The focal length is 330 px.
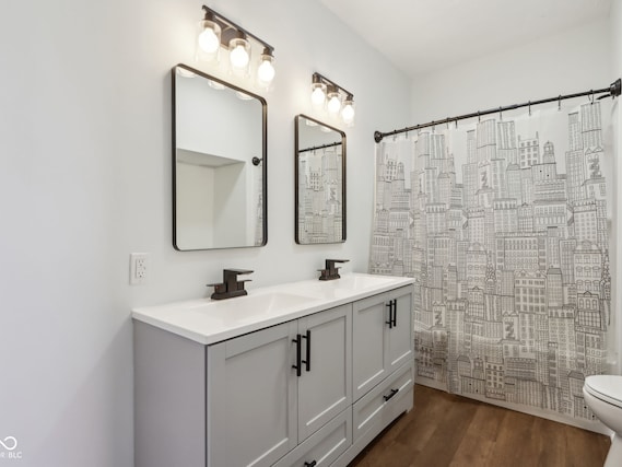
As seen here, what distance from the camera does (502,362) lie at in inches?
84.6

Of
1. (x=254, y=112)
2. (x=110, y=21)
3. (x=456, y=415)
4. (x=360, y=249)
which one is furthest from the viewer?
(x=360, y=249)

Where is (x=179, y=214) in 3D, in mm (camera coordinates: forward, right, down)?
(1448, -571, -82)

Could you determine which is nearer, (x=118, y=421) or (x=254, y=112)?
(x=118, y=421)

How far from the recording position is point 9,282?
41.5 inches

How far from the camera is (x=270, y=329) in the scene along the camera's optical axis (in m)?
1.18

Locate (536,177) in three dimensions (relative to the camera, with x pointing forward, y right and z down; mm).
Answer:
(2003, 1413, -350)

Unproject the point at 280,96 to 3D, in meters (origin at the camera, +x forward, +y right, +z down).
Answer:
(1.90, -0.18, -0.79)

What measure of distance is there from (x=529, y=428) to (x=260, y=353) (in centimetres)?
186

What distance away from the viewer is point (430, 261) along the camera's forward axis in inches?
94.6

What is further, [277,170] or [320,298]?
[277,170]

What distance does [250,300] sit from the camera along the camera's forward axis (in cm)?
158

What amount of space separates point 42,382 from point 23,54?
107cm

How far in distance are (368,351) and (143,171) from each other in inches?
54.1

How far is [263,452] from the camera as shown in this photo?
1169mm

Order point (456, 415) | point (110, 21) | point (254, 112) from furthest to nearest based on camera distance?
1. point (456, 415)
2. point (254, 112)
3. point (110, 21)

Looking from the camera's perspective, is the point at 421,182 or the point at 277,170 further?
the point at 421,182

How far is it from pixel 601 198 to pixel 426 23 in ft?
5.34

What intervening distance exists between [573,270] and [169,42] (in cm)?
244

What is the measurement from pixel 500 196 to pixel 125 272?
7.13ft

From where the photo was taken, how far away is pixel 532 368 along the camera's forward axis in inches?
80.9

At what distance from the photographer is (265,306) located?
5.37 ft

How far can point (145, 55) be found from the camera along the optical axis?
1352mm
